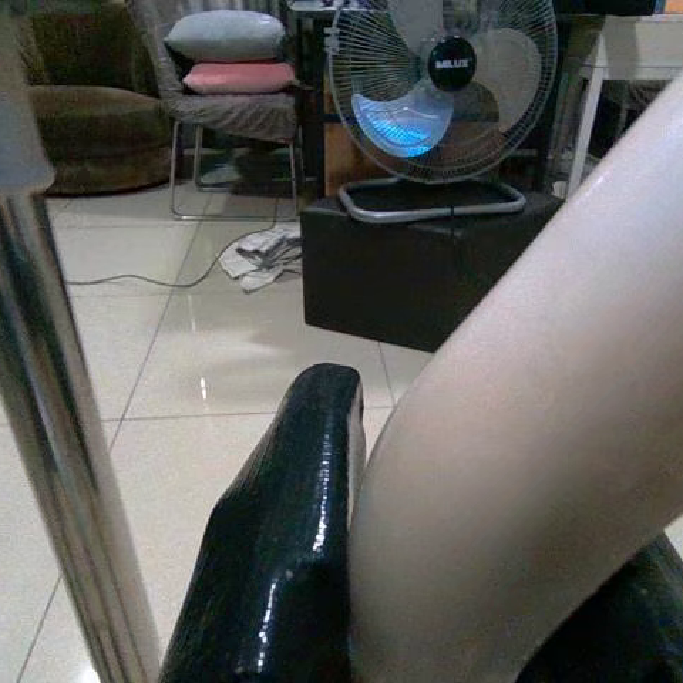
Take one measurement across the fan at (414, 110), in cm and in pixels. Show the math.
Physical size ≈ 38.4 cm
Opposite edges: (337, 110), (539, 110)
Apparent size = 539 - 337 = 202 px
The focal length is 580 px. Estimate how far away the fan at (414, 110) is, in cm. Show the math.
Depth = focal length * physical size / apparent size = 580 * 38.4 / 202 = 110.3 cm
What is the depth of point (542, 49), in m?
1.03
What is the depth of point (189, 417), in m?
1.03
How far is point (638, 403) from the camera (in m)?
0.06
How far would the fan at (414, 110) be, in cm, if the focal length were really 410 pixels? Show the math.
Depth = focal length * physical size / apparent size = 410 * 38.4 / 202 = 77.9 cm
